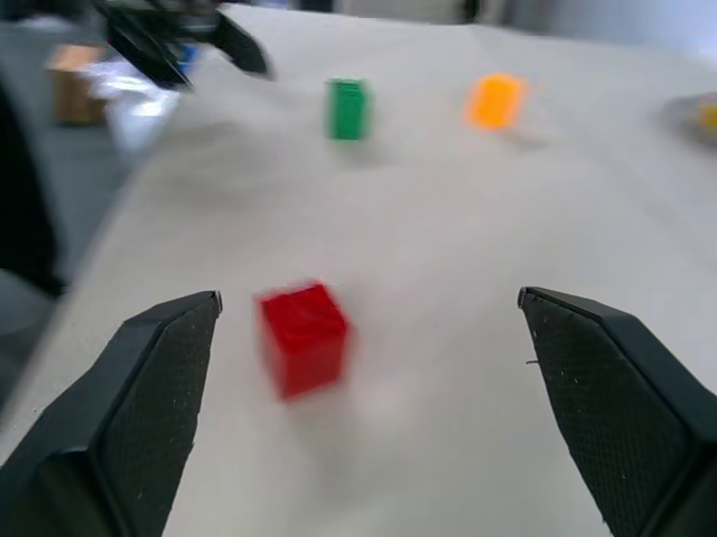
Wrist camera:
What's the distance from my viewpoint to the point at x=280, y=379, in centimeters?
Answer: The camera is 18.5 cm from the point at x=280, y=379.
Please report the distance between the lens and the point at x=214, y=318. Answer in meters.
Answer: About 0.105 m from the camera.
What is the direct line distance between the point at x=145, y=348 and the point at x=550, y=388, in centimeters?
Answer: They're about 7.8 cm apart.
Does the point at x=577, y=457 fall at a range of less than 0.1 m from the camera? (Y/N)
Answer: Y
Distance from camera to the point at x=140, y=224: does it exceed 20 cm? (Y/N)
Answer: Y
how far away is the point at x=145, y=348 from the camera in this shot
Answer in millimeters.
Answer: Maybe 69 mm.
